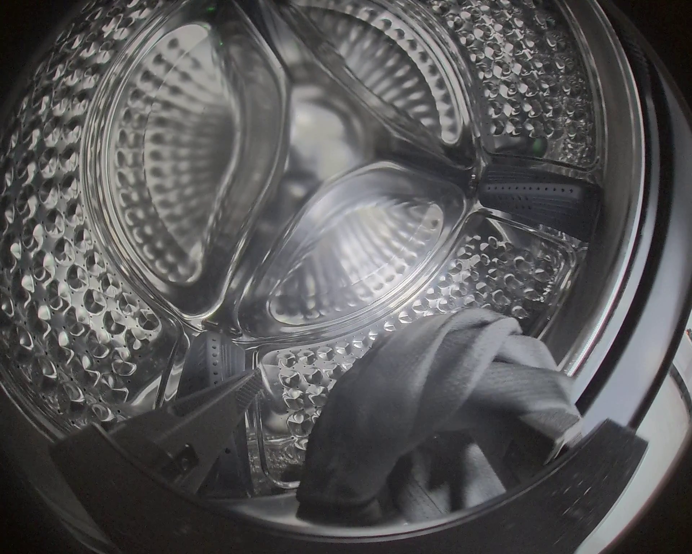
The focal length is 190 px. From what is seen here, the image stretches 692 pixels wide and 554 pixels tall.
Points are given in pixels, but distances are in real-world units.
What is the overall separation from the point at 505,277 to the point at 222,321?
36.1 cm

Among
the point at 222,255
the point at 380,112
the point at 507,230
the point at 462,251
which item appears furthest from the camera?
the point at 462,251

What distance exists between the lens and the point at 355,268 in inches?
9.58

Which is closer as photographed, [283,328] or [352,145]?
[352,145]

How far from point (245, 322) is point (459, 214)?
0.35 m

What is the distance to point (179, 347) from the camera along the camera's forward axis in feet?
0.48

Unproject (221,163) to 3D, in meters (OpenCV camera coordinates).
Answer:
(-0.109, -0.099, 0.131)

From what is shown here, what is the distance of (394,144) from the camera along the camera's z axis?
16.5 centimetres

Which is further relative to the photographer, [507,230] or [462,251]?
[462,251]

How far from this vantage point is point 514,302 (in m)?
0.18

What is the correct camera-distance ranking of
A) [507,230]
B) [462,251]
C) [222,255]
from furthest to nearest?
[462,251]
[507,230]
[222,255]

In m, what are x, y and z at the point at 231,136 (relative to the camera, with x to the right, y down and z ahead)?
(-0.098, -0.119, 0.121)

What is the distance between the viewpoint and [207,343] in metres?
0.15

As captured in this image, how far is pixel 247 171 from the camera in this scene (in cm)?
13.9

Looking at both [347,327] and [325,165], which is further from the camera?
[347,327]

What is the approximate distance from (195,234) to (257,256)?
0.07 metres

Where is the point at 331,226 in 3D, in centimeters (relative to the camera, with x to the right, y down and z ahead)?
(-1.5, -5.3, 19.6)

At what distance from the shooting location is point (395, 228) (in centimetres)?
24.5

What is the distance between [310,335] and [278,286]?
82mm

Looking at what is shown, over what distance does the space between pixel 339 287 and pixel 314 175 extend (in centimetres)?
13.9

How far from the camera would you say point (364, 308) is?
27.2cm

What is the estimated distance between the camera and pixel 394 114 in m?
0.15

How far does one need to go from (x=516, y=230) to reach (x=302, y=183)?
27.9cm
